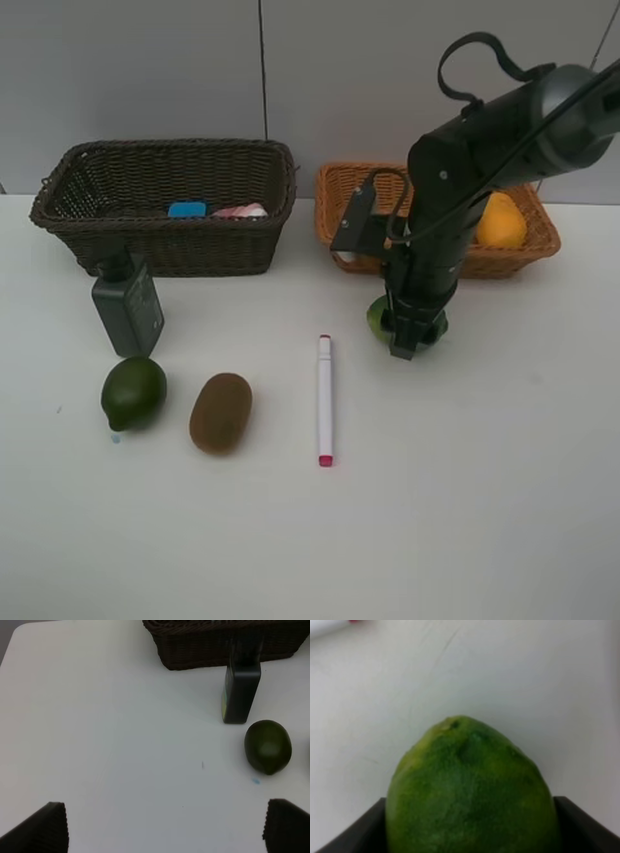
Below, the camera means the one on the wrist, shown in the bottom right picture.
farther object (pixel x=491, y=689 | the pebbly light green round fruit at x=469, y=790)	Pixel x=491, y=689
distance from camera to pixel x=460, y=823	8.1 centimeters
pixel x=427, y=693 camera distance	12.4 centimeters
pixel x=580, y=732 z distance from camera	14.4 centimeters
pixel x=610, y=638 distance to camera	13.1 centimeters
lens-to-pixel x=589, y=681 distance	13.7 centimeters
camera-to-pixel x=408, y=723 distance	12.6 centimeters
